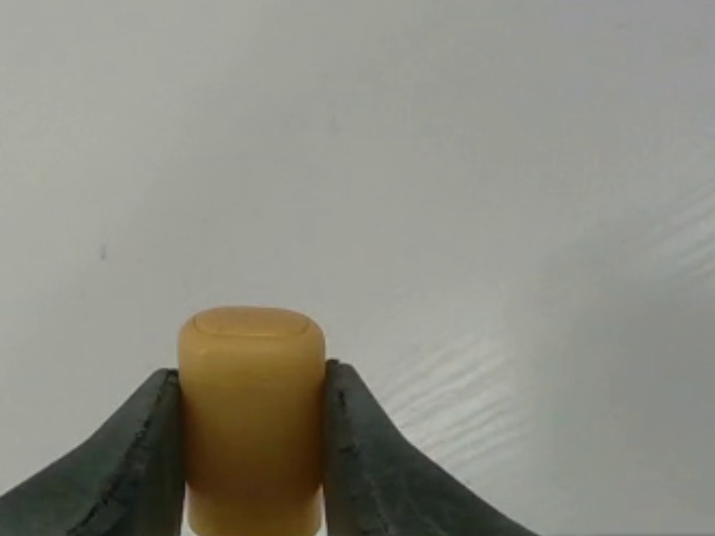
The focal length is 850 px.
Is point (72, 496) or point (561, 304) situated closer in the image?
point (72, 496)

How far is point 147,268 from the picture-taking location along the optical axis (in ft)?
1.084

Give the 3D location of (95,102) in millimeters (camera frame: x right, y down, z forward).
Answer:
(-108, -68, 344)

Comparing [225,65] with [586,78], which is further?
[225,65]

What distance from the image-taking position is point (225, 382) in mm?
126

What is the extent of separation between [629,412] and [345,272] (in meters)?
0.103

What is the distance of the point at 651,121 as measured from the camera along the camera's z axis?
27.0cm

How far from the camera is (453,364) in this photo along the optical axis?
28.7 cm

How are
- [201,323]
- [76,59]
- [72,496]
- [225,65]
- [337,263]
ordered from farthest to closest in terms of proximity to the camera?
[76,59]
[225,65]
[337,263]
[201,323]
[72,496]

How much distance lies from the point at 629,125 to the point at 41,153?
0.761 feet

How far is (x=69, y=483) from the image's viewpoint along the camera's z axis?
91 mm

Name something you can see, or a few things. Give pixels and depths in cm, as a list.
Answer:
- yellow-peach cap (250, 429): 12.9 cm

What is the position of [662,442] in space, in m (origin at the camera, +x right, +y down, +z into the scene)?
(0.091, 0.053, 0.263)

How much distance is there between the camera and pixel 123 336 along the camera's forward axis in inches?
13.07

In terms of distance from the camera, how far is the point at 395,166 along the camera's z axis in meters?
0.298

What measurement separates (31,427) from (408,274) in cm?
17.5

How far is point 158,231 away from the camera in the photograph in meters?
0.330

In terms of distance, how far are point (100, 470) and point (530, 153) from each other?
0.215 metres
